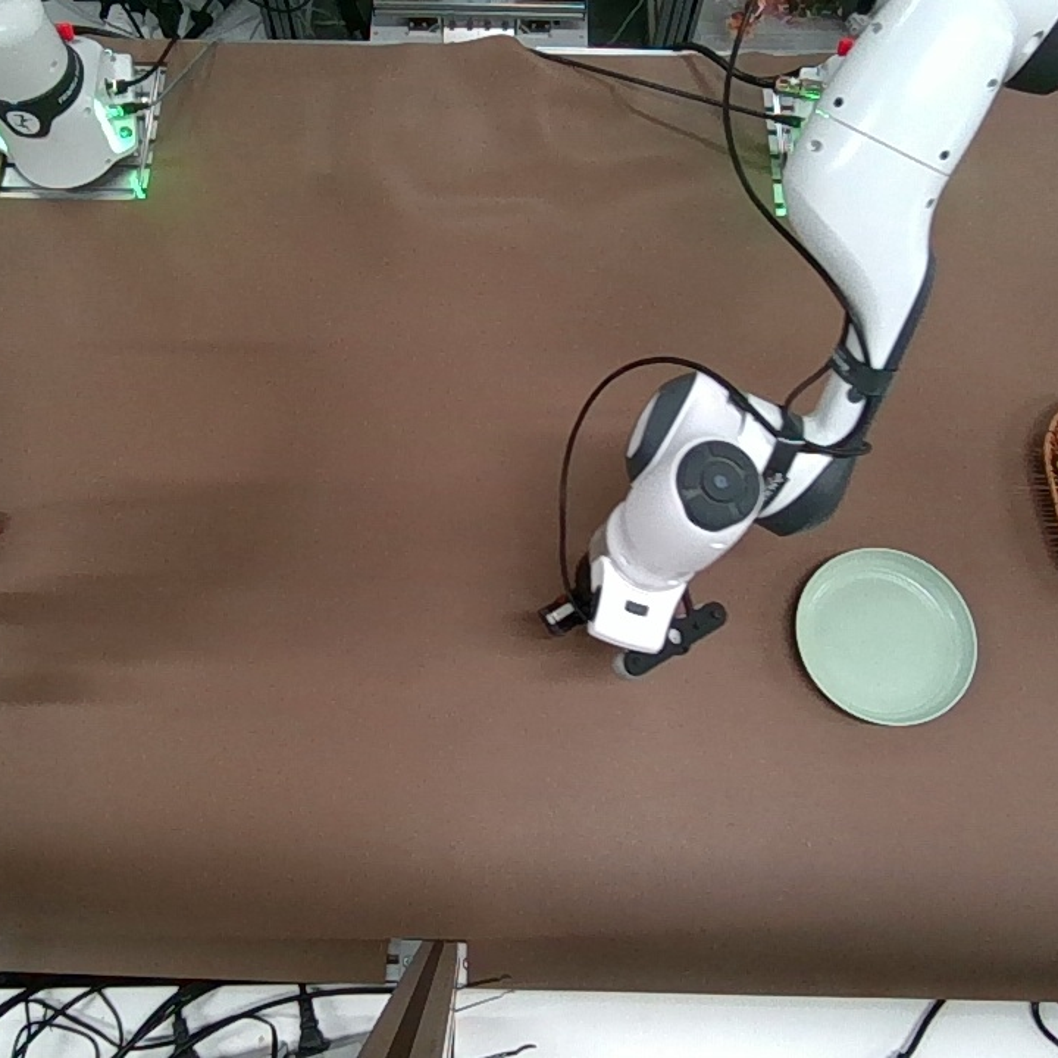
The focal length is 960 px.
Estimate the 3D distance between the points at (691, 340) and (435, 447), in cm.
34.7
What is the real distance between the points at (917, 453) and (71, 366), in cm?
102.9
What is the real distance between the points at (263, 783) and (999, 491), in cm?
90.5
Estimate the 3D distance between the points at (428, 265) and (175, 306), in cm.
32.2
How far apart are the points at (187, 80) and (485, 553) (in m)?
0.79
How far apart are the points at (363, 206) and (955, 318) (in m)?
0.76
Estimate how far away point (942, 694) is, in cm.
103.5
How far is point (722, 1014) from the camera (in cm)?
95.4
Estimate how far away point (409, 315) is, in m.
1.20
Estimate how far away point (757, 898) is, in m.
0.98
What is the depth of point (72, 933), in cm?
97.4
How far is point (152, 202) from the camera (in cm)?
125.5
